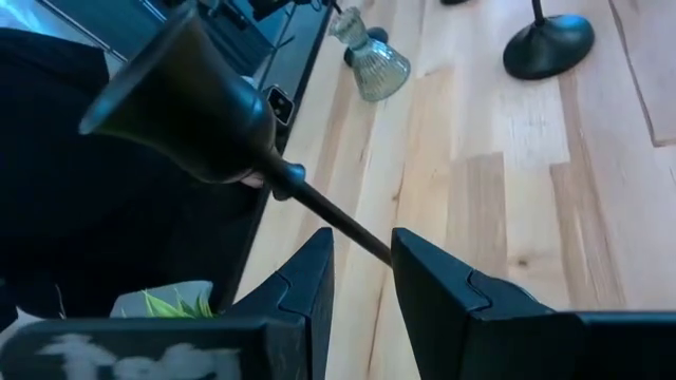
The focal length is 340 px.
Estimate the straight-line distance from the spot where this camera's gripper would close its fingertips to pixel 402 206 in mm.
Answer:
197

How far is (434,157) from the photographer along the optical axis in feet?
1.009

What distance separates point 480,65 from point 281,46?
2987 mm

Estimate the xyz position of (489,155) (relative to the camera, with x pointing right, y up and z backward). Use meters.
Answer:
(0.124, 0.026, -0.275)

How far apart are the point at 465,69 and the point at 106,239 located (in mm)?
737

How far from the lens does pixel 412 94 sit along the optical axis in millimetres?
371

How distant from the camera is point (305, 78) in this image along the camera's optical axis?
21.26 inches

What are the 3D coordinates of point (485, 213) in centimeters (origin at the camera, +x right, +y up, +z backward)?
(11.0, -1.9, -25.2)

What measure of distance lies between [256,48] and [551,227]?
10.498ft

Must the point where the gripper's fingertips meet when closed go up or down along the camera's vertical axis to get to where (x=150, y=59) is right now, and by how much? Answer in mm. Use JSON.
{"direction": "up", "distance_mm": 42}

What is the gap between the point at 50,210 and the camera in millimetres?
613

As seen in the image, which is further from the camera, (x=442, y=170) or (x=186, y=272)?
(x=186, y=272)

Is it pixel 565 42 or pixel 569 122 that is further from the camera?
pixel 565 42

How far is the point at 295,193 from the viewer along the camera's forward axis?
88 millimetres

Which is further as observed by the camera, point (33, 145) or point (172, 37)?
point (33, 145)

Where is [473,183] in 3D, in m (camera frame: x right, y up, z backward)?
(0.109, 0.004, -0.271)

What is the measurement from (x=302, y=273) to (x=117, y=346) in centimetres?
4.3

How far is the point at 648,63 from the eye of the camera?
0.782ft

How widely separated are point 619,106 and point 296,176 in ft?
0.851

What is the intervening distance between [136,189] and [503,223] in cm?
73.6

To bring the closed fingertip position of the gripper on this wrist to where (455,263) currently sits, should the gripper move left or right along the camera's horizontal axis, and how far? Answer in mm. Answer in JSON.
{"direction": "right", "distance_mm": 17}

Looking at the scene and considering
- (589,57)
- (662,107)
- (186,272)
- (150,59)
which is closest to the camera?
(150,59)

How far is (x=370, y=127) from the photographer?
0.384 meters

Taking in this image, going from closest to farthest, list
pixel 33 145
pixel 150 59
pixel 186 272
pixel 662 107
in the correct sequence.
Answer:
pixel 150 59, pixel 662 107, pixel 33 145, pixel 186 272

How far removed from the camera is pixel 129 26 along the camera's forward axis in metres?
2.270

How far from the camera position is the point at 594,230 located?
0.676 feet

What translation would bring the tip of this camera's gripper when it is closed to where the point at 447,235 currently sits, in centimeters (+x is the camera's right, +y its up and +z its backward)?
(7.4, -1.8, -15.2)
